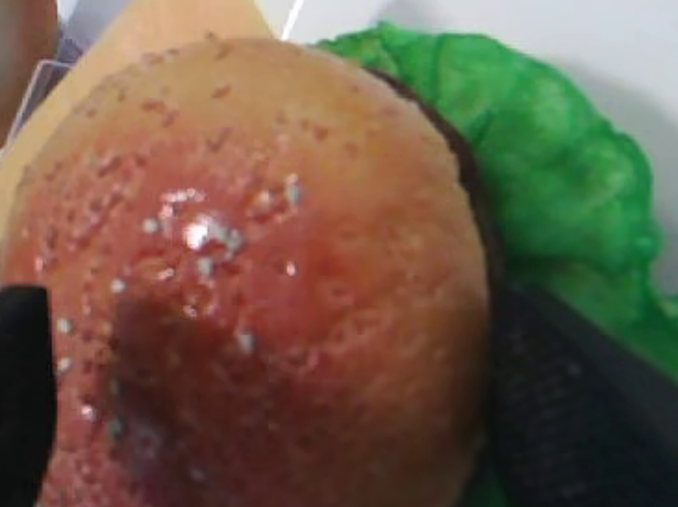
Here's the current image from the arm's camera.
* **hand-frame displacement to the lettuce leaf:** 1.9 inches to the right / 0.4 inches up / 1.3 inches forward
